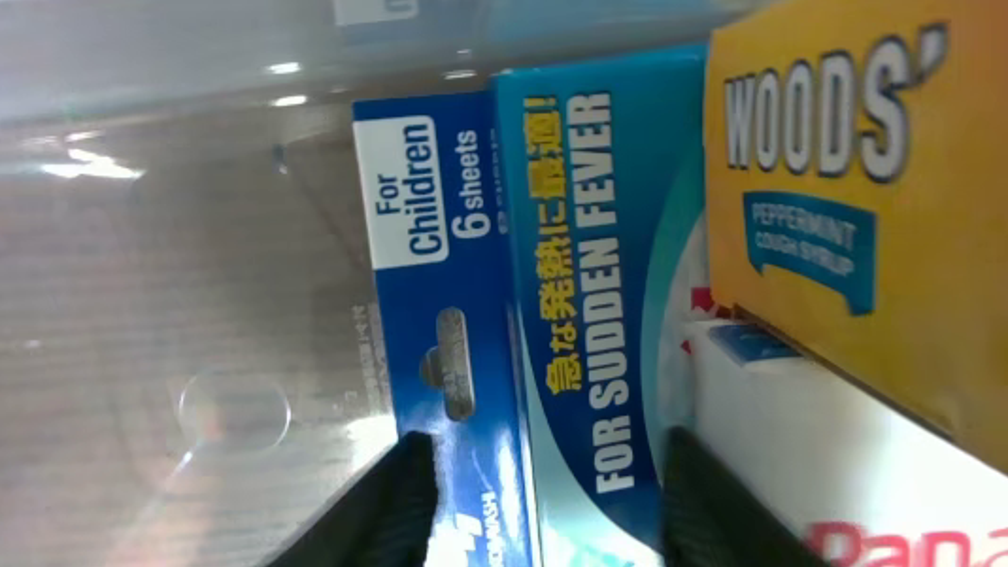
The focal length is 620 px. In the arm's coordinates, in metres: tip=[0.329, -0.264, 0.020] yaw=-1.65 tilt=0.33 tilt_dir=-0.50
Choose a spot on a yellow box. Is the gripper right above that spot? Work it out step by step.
Yellow box: at (920, 89)
Spot straight below the gripper: (527, 460)
Error right in the image ≈ 0.024 m
Error up in the image ≈ 0.053 m
Image right, in the arm's axes = (cos(yaw), sin(yaw)) = (cos(-1.65), sin(-1.65)) = (-0.079, -0.997)
Image up, in the arm's axes = (-sin(yaw), cos(yaw)) = (0.997, -0.079)
Move = error right × image right + error up × image up = 0.024 × (-0.079, -0.997) + 0.053 × (0.997, -0.079) = (0.051, -0.028) m
Target = tip + move = (0.329, -0.264) + (0.051, -0.028) = (0.380, -0.292) m
Distance to move = √(0.051² + (-0.028)²) = 0.058 m
Lined up (within 0.02 m)? 0.058 ≥ 0.02, so no
